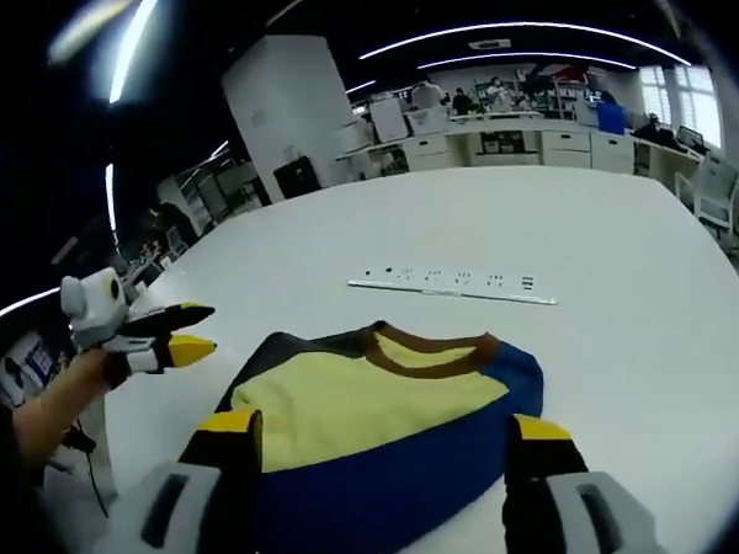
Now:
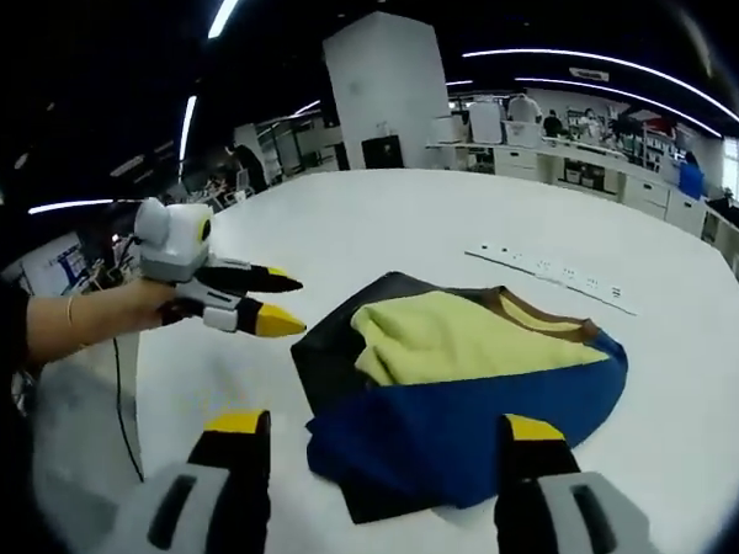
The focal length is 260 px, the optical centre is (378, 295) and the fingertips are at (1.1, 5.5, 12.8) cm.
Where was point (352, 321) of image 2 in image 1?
[232, 404]
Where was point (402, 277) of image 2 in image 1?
[279, 338]
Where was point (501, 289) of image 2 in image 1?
[379, 325]
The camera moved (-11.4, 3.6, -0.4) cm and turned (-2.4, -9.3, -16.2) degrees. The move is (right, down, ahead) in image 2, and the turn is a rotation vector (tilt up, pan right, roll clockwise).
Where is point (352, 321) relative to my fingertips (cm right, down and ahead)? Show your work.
Same point in image 1: (232, 404)
Lens distortion: too large to triangulate
Estimated depth: about 25.9 cm
Right of the camera = (x - centre x) * depth / focal length = (352 - 378) * 25.9 / 260 = -2.6 cm
Down from the camera = (y - centre y) * depth / focal length = (321 - 295) * 25.9 / 260 = 2.6 cm
Offset = (right, down, depth) - fingertips = (-2.6, 2.6, 25.9) - (1.1, 5.5, 12.8) = (-3.7, -2.9, 13.1) cm
Between the fingers? no
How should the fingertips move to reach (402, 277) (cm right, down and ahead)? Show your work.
Same point in image 1: (279, 338)
Lens distortion: small
With the camera's turn undone = (279, 338) rotated by (2.4, 9.3, 16.2) degrees = (319, 303)
Shift in x = 319 - 402 = -83 px
Pixels from centre = 319 - 378 = -59 px
Depth = (focal length * move right - pixels from centre * move ahead) / shift = (260 * (-11.4) - (-59) * (-0.4)) / (-83) = (-2964 - 23.6) / (-83) = -2987.6 / (-83) = 36.0 cm
Right of the camera = (x - centre x) * depth / focal length = (402 - 378) * 36.0 / 260 = 3.3 cm
Down from the camera = (y - centre y) * depth / focal length = (277 - 295) * 36.0 / 260 = -2.5 cm
Offset = (right, down, depth) - fingertips = (3.3, -2.5, 36.0) - (1.1, 5.5, 12.8) = (2.2, -8.0, 23.2) cm
Between the fingers? no
